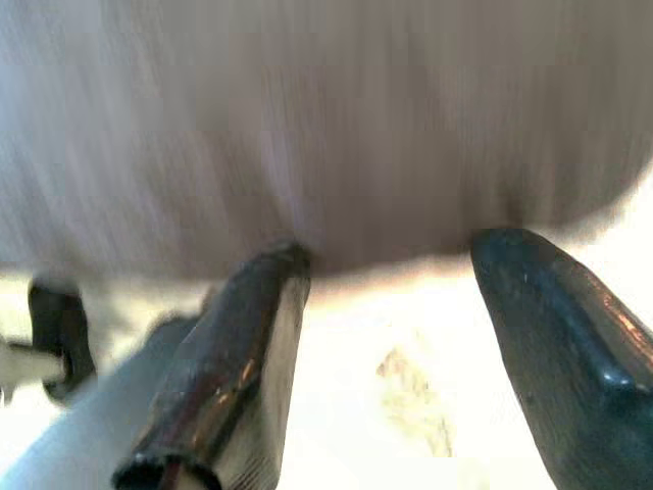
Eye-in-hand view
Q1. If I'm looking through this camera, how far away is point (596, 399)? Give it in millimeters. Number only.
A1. 56

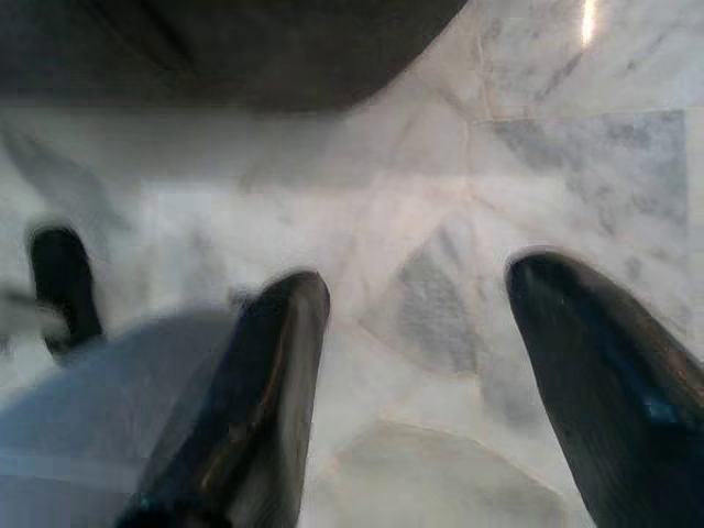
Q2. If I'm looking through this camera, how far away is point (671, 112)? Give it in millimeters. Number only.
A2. 605

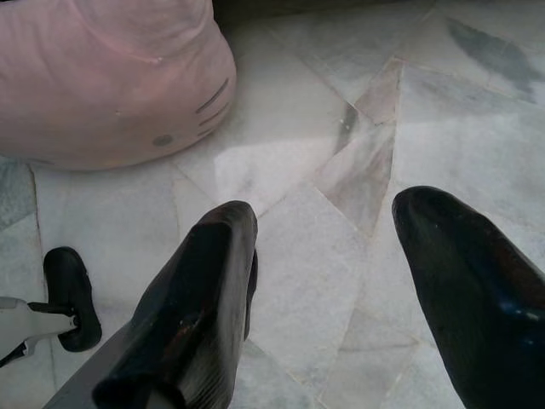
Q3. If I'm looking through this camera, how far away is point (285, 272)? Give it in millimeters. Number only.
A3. 641

